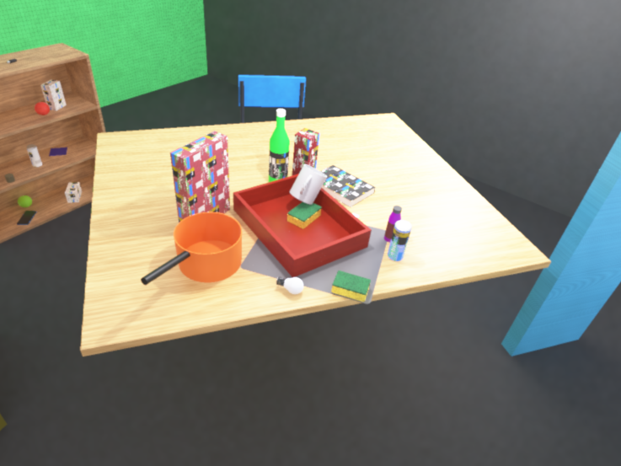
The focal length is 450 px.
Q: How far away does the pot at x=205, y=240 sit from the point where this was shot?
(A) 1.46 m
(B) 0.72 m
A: (A) 1.46 m
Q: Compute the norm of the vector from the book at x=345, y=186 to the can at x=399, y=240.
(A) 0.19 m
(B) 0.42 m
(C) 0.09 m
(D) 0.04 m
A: (B) 0.42 m
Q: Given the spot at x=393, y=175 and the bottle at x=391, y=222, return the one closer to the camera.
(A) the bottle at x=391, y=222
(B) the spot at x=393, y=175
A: (A) the bottle at x=391, y=222
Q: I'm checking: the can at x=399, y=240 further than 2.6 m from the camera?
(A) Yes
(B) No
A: (B) No
